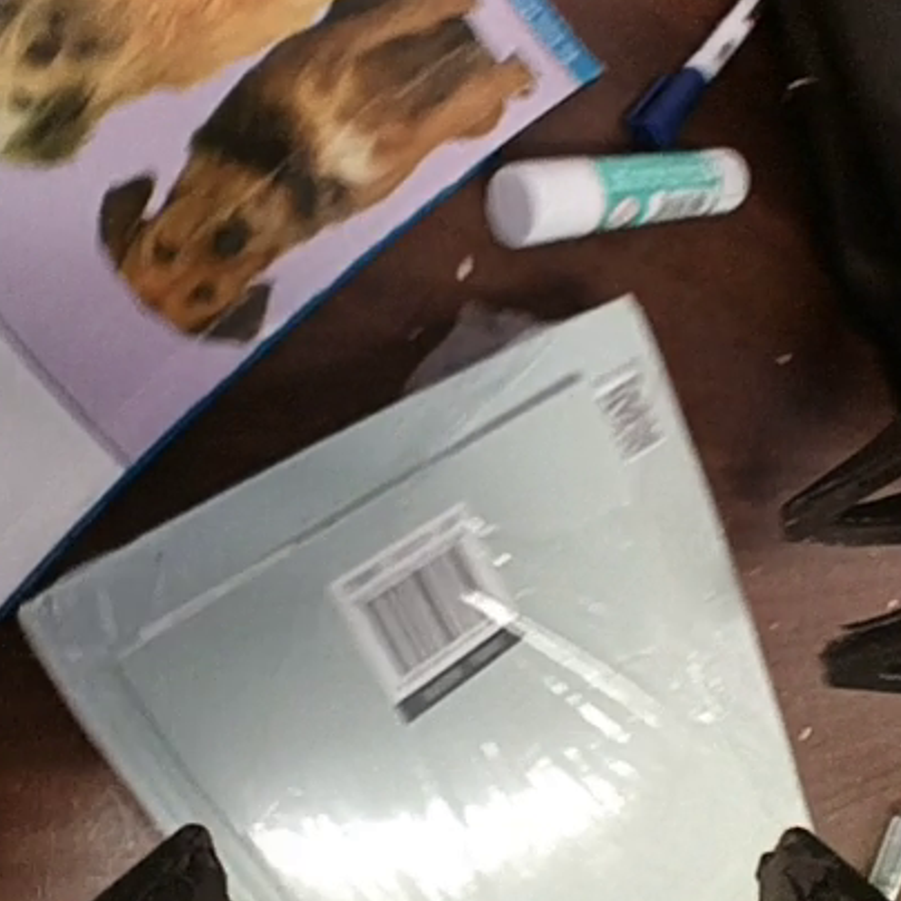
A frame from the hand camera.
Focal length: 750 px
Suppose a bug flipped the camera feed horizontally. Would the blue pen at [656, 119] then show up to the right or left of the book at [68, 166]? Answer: left
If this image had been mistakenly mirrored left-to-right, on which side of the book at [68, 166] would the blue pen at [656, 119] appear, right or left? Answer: left
